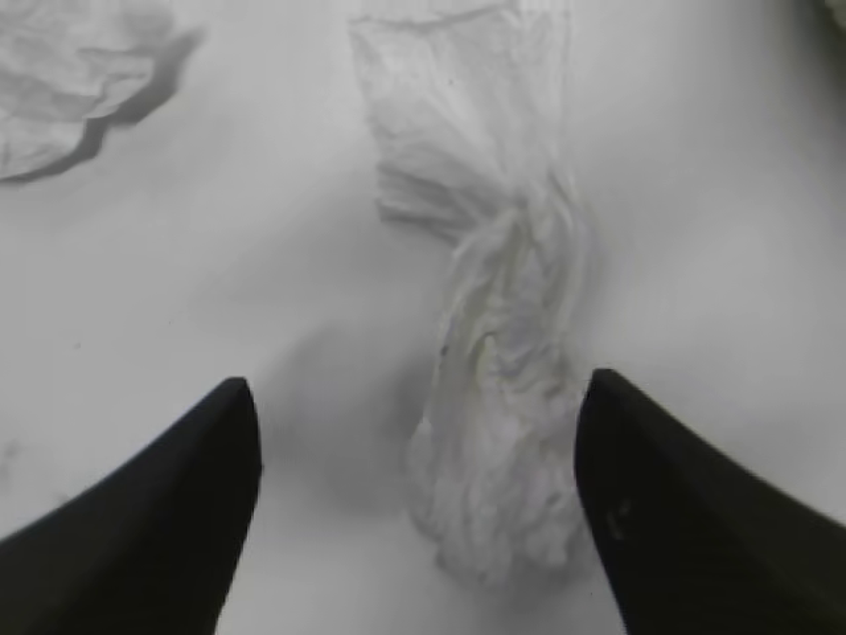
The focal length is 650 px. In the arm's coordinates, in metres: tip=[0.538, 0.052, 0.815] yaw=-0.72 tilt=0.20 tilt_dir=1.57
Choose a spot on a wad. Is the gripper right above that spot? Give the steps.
Wad: pixel (496, 384)
Where the gripper would land: (431, 377)
Error right in the image ≈ 0.014 m
Error up in the image ≈ -0.002 m
Image right, in the arm's axes = (cos(yaw), sin(yaw)) = (cos(-0.72), sin(-0.72)) = (0.752, -0.659)
Image up, in the arm's axes = (-sin(yaw), cos(yaw)) = (0.659, 0.752)
Move = error right · image right + error up · image up = 0.014 · (0.752, -0.659) + (-0.002) · (0.659, 0.752) = (0.009, -0.011) m
Goal = tip + move = (0.538, 0.052) + (0.009, -0.011) = (0.547, 0.041) m
Length of the move = √(0.009² + (-0.011)²) = 0.014 m
Lined up (within 0.02 m)? 0.014 < 0.02, so yes
